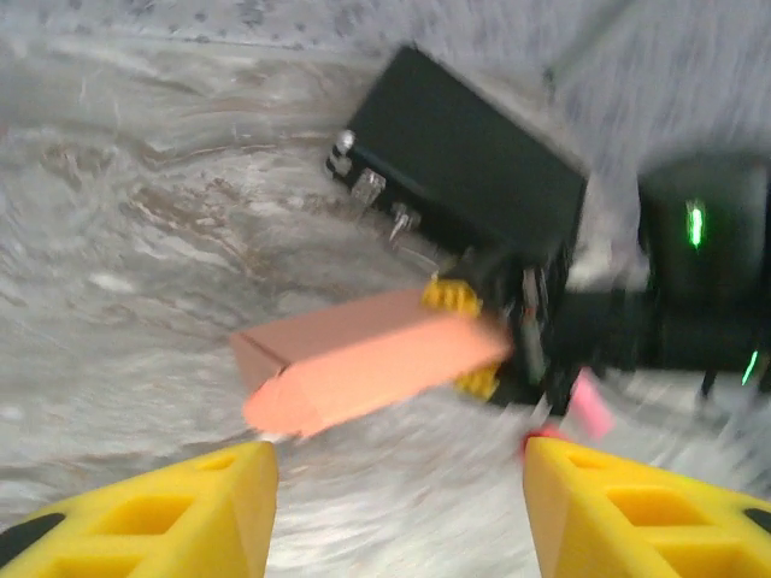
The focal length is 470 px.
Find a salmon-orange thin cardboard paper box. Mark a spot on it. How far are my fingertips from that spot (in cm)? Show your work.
Where the fingertips would meet: pixel (398, 467), depth: about 9.3 cm
Salmon-orange thin cardboard paper box: pixel (319, 370), depth: about 25.2 cm
Ahead = object depth - fingertip depth = 25.2 - 9.3 = 15.9 cm
Right of the fingertips: about -3.9 cm
Down from the fingertips: about 0.8 cm
Total distance = sqrt(ahead^2 + right^2 + down^2) = sqrt(15.9^2 + (-3.9)^2 + 0.8^2) = 16.4 cm
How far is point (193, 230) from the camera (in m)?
0.43
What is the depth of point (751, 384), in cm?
24.0
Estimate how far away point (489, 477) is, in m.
0.46
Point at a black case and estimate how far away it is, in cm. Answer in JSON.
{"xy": [427, 153], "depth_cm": 50.4}
